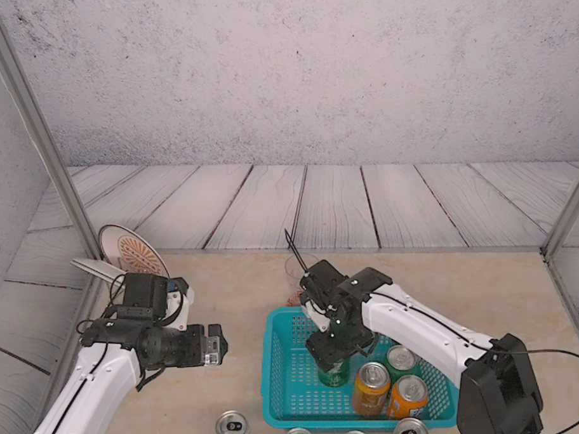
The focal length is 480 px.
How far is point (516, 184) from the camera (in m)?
1.117
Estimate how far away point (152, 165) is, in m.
1.078
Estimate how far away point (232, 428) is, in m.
0.778
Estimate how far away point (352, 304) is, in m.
0.693
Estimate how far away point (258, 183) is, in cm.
110.9
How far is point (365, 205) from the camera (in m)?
1.161
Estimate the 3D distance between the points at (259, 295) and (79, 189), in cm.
48.9
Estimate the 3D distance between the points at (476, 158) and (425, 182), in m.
0.118
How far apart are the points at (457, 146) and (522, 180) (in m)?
0.192
